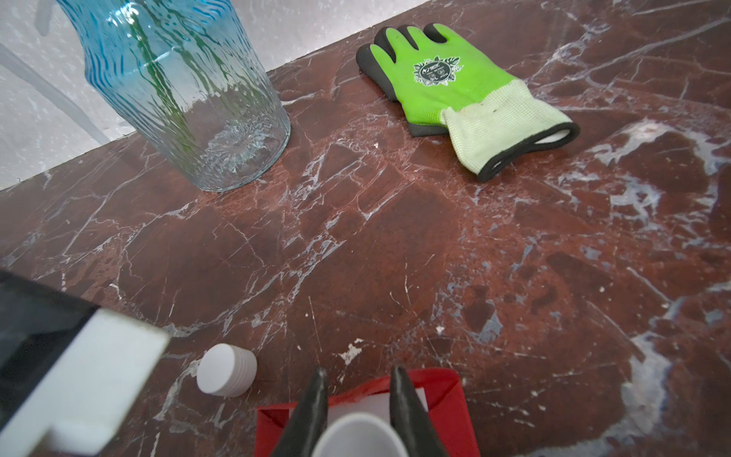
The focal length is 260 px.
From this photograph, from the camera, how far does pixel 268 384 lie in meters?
0.151

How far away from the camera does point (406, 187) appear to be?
0.202 metres

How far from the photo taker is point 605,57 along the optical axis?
22.1cm

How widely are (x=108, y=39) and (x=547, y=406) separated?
12.53 inches

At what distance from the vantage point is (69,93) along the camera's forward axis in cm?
38.0

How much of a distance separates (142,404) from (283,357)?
0.098m

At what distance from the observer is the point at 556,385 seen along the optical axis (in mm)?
118

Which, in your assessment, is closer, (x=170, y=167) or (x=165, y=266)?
(x=165, y=266)

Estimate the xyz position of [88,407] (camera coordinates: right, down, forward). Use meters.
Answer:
(-0.067, 0.041, 0.064)

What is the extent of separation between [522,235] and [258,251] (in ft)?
0.616

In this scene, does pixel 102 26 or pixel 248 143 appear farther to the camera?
pixel 248 143

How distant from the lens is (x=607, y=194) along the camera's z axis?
6.24 inches

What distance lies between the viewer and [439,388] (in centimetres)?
12.7

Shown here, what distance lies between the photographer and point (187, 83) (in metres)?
0.191

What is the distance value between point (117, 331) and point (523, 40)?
371 millimetres

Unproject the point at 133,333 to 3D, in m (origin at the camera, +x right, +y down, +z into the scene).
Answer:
(-0.064, 0.027, 0.073)

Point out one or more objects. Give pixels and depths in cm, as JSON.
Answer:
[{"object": "marbled table", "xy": [395, 237], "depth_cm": 18.2}]

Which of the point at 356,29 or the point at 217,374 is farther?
the point at 356,29
